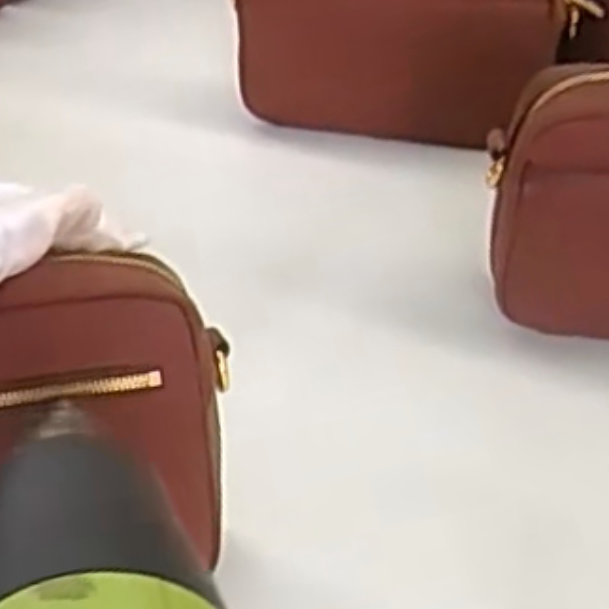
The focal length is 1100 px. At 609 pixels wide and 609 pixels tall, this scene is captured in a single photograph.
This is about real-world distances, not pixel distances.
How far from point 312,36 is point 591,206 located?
0.803ft

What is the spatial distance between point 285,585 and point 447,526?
7.4cm

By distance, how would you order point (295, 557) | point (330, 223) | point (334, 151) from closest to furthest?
point (295, 557) → point (330, 223) → point (334, 151)

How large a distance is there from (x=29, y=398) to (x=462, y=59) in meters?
0.397

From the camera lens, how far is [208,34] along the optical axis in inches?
33.08

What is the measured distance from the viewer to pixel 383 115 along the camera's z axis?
2.340 feet

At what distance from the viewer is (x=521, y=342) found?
560 millimetres

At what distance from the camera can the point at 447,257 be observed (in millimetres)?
610

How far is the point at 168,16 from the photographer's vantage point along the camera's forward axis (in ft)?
2.944

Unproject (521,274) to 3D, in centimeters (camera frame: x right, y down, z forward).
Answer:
(10.0, -1.4, 53.6)

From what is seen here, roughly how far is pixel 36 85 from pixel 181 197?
210 millimetres

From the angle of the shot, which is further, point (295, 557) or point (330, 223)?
point (330, 223)

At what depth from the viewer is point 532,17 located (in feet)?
2.122

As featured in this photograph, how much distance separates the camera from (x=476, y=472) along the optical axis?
48.3 centimetres

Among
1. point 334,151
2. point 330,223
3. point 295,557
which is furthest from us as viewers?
point 334,151

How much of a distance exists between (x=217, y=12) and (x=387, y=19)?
0.256 meters

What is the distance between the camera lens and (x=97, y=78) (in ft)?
2.605

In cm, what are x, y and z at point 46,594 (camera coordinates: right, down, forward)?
(-5.2, 5.9, 21.8)

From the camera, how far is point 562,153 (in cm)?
49.6

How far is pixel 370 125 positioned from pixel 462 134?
58 millimetres

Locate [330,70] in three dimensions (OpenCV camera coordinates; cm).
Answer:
(1.5, -14.7, 69.9)

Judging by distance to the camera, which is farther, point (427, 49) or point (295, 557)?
point (427, 49)

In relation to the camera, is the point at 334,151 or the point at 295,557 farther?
the point at 334,151
